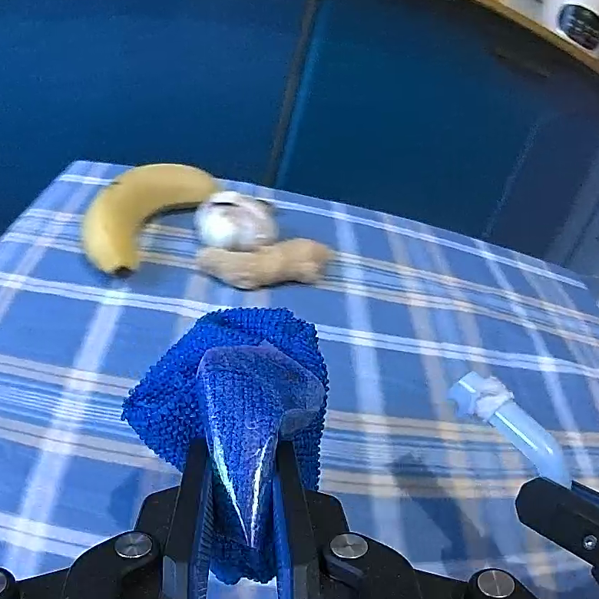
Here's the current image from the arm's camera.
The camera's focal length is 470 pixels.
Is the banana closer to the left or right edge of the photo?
Left
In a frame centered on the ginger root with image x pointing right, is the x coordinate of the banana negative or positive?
Negative
